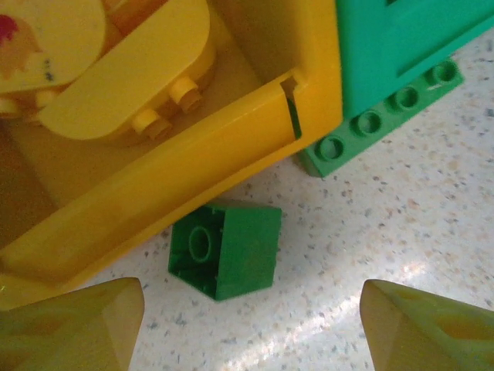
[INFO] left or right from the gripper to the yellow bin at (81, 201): left
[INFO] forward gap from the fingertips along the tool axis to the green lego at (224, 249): 1 cm
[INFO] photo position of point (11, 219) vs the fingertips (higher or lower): higher
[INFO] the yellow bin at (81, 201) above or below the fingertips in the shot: above
